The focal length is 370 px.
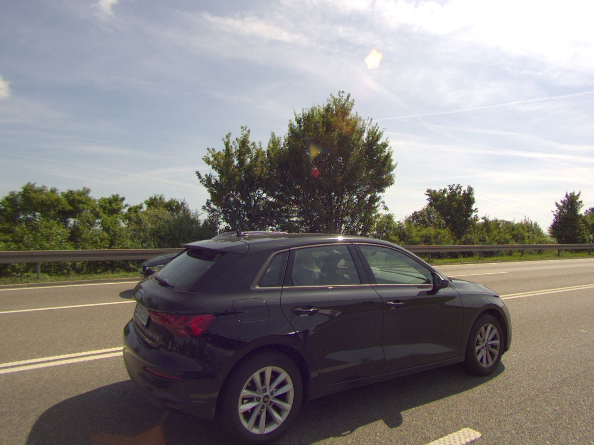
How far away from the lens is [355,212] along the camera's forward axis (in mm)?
22266

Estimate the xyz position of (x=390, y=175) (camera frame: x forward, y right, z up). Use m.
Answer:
(20.57, 5.18, 2.53)

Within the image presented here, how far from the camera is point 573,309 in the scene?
7.09 metres

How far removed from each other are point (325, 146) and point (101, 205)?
397 inches

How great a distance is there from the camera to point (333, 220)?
19297 millimetres

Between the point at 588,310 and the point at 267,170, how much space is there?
1228 cm

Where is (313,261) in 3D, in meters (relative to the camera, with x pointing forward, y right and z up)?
(3.05, 0.13, -0.31)

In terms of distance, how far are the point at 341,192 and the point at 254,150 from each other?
569cm

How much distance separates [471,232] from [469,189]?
3.07 meters

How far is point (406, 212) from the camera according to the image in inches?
922

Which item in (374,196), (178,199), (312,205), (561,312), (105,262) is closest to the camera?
(105,262)

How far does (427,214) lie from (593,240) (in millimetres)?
18000

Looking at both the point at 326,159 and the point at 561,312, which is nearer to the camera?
the point at 561,312

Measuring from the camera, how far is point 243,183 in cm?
1555

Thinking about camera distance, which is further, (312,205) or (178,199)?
(312,205)

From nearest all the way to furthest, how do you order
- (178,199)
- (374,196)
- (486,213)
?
(178,199) < (374,196) < (486,213)

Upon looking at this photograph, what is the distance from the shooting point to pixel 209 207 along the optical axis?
1563cm

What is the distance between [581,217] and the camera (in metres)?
31.9

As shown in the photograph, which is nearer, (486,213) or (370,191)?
(370,191)

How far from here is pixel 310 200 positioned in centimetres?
1800

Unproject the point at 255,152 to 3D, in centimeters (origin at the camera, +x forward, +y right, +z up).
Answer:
(1586, -179, 291)

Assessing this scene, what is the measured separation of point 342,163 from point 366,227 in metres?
3.73

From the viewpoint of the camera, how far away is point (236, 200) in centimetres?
1579
